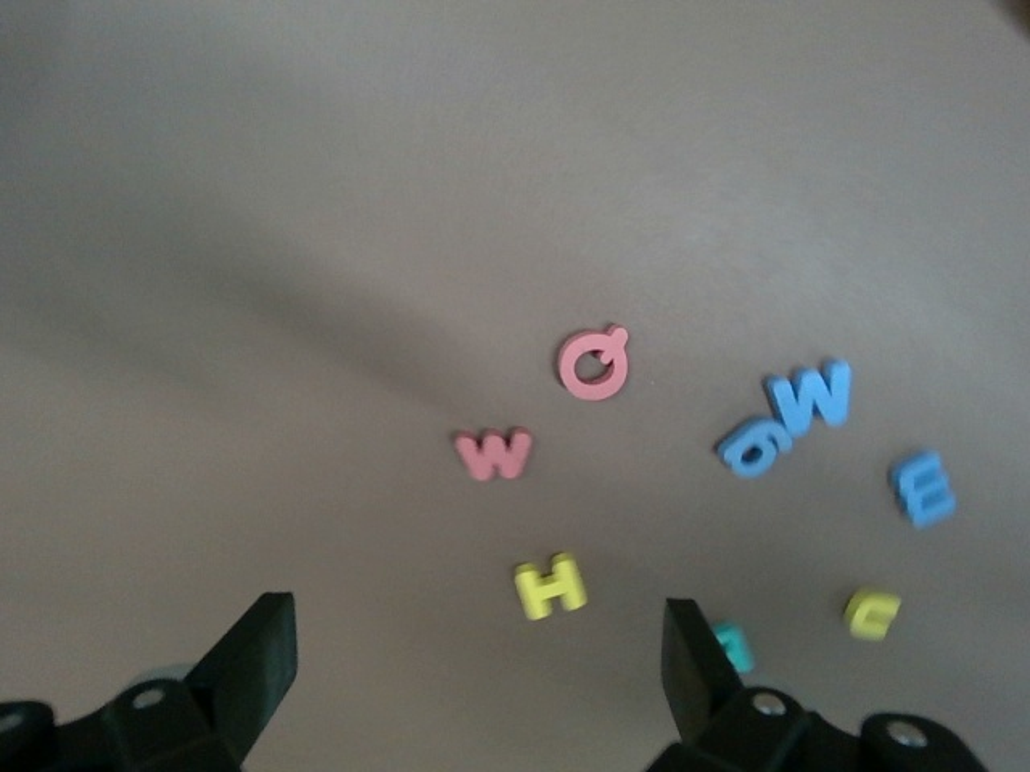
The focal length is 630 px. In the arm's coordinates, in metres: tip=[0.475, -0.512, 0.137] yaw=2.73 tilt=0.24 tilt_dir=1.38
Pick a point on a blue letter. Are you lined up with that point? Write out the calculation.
Blue letter: pixel (824, 394)
Where the gripper would land: (481, 424)
Offset right in the picture ≈ 0.168 m
Offset up in the picture ≈ 0.010 m
Picture right, in the arm's axes = (cos(yaw), sin(yaw)) = (cos(2.73), sin(2.73)) = (-0.916, 0.400)
Picture up, in the arm's axes = (-sin(yaw), cos(yaw)) = (-0.400, -0.916)
Move = offset right · picture right + offset up · picture up = 0.168 · (-0.916, 0.400) + 0.010 · (-0.400, -0.916) = (-0.158, 0.058) m
Goal = tip + move = (0.475, -0.512) + (-0.158, 0.058) = (0.317, -0.454) m
Length of the move = √((-0.158)² + 0.058²) = 0.168 m
Lined up (within 0.02 m)? 0.168 ≥ 0.02, so no
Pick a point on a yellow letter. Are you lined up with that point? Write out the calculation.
Yellow letter: pixel (538, 591)
Where the gripper would land: (481, 424)
Offset right in the picture ≈ 0.027 m
Offset up in the picture ≈ -0.094 m
Picture right, in the arm's axes = (cos(yaw), sin(yaw)) = (cos(2.73), sin(2.73)) = (-0.916, 0.400)
Picture up, in the arm's axes = (-sin(yaw), cos(yaw)) = (-0.400, -0.916)
Move = offset right · picture right + offset up · picture up = 0.027 · (-0.916, 0.400) + (-0.094) · (-0.400, -0.916) = (0.013, 0.097) m
Goal = tip + move = (0.475, -0.512) + (0.013, 0.097) = (0.488, -0.415) m
Length of the move = √(0.013² + 0.097²) = 0.098 m
Lined up (within 0.02 m)? 0.098 ≥ 0.02, so no
